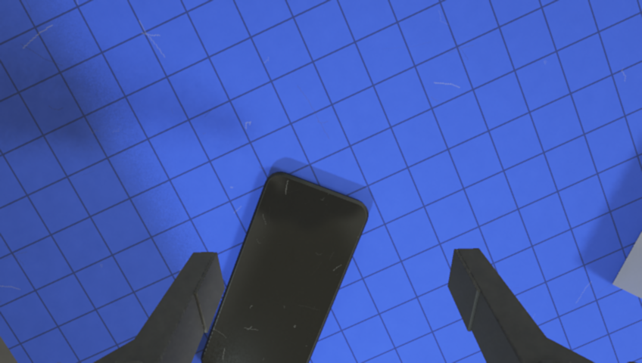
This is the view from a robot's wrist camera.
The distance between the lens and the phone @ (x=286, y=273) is two hundred ten millimetres.
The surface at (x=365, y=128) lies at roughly two hundred seven millimetres from the camera.
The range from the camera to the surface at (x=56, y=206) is two hundred eight millimetres.
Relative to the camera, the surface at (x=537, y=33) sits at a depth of two hundred three millimetres.
